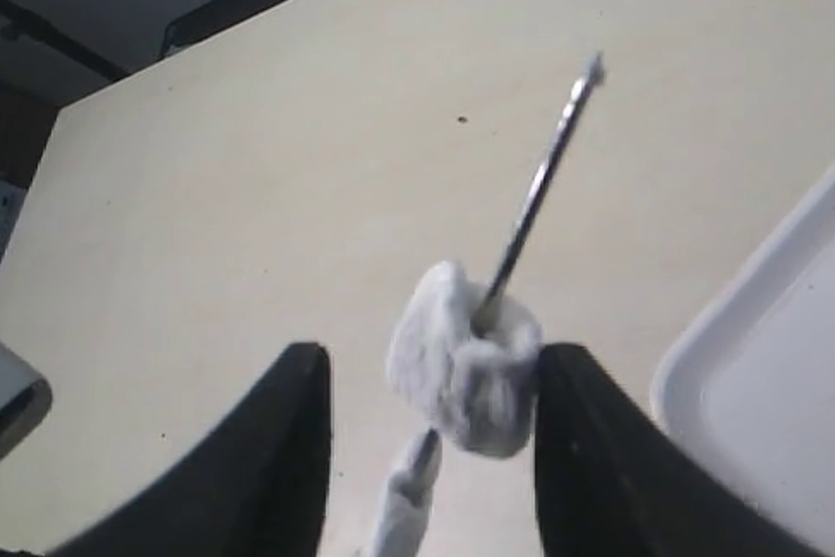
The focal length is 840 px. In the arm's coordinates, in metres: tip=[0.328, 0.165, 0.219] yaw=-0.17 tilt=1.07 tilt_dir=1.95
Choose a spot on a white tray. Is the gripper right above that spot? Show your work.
White tray: at (828, 386)
Where the gripper would land: (445, 405)
Gap right in the image ≈ -0.021 m, after correcting for the viewing angle (in raw pixels, the point is right of the landing spot)
Gap up in the image ≈ 0.052 m
Image right, in the arm's axes = (cos(yaw), sin(yaw)) = (cos(-0.17), sin(-0.17)) = (0.986, -0.169)
Image up, in the arm's axes = (-sin(yaw), cos(yaw)) = (0.169, 0.986)
Move = gap right × image right + gap up × image up = -0.021 × (0.986, -0.169) + 0.052 × (0.169, 0.986) = (-0.012, 0.055) m
New position = tip + move = (0.328, 0.165) + (-0.012, 0.055) = (0.316, 0.220) m
Length of the move = √((-0.012)² + 0.055²) = 0.056 m
Lined up (within 0.02 m)? 0.056 ≥ 0.02, so no
